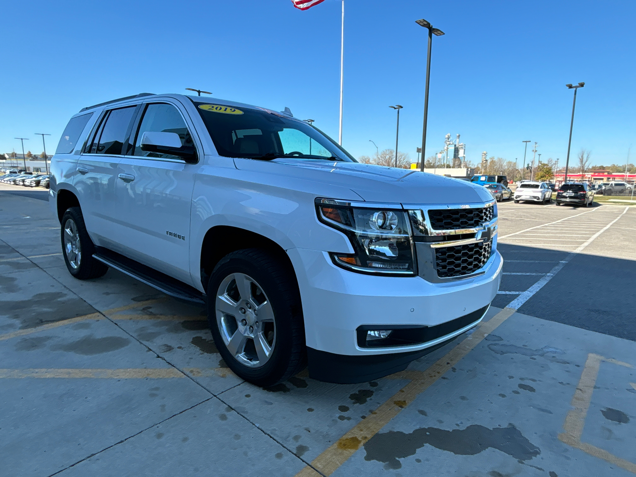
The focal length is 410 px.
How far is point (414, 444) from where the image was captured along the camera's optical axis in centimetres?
220

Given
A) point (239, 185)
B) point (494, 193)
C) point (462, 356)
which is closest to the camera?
point (239, 185)

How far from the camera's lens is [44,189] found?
4022cm

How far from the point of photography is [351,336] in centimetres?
211

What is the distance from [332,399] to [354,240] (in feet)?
3.84

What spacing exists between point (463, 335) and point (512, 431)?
1.34 meters

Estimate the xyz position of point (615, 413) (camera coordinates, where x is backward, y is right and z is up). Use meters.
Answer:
(-2.56, 1.88, -1.11)

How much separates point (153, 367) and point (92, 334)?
88 centimetres

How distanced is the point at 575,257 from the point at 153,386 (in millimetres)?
7914

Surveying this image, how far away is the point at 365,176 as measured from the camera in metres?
2.40

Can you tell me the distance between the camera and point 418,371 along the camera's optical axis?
3062 mm

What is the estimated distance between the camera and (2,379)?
2.67 m

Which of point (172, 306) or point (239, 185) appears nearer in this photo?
point (239, 185)

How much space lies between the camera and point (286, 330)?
2301mm

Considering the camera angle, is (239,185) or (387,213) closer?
(387,213)

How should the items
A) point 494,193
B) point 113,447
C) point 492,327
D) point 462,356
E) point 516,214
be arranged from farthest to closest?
point 494,193
point 516,214
point 492,327
point 462,356
point 113,447

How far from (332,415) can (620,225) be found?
1644cm

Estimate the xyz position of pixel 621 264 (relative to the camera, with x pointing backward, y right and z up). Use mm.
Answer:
(-7133, 5333, -465)

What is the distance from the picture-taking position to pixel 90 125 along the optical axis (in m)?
4.63

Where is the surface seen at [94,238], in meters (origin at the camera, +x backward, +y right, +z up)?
(-4.38, -2.42, 0.00)

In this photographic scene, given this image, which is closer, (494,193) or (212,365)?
(212,365)

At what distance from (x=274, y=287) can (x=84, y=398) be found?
1383mm

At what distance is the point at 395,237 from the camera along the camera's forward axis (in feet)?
7.01
